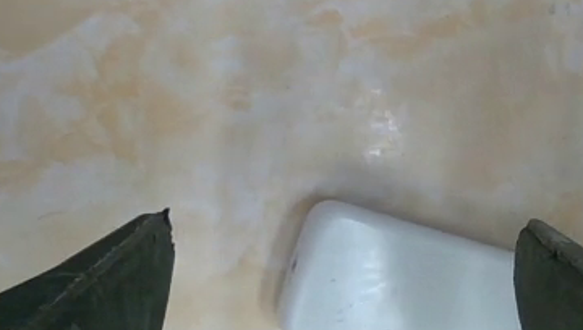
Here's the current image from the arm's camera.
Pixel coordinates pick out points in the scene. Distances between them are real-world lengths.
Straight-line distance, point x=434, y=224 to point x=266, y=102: 0.085 meters.
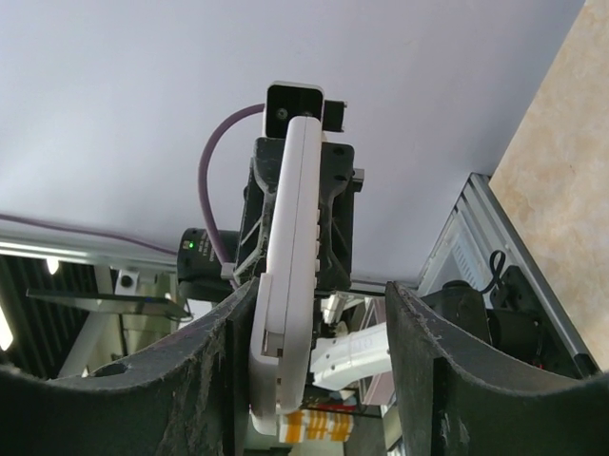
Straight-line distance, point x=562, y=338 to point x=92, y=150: 0.708 meters.
